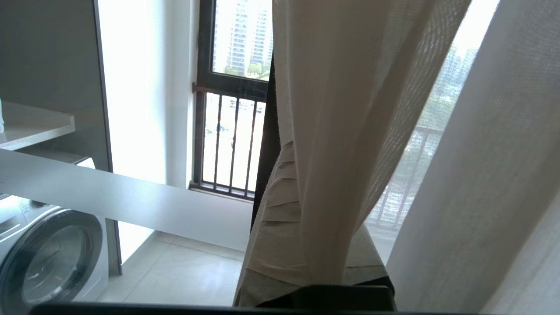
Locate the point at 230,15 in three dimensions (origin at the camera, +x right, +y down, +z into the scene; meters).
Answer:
(-0.325, -0.930, 1.867)

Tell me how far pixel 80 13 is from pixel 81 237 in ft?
3.327

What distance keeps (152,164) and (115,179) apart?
1660mm

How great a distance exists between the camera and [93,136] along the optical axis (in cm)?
141.9

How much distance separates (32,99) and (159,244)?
45.90 inches

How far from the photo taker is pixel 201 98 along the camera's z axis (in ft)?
6.708

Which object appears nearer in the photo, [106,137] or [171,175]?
[106,137]

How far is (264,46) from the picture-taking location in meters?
1.895

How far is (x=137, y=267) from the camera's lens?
71.46 inches

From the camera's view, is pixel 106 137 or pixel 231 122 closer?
pixel 106 137

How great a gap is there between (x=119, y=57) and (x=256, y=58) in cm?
84.0

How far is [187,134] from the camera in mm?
1996

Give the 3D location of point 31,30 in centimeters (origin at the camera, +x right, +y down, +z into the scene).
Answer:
(-111.8, -57.4, 128.3)

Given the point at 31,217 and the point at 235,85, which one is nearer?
the point at 31,217

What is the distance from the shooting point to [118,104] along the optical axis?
4.792 ft

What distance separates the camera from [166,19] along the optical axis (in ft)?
5.642

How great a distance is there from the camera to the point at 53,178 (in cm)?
36.6

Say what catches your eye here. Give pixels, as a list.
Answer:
- curtains [341,130]
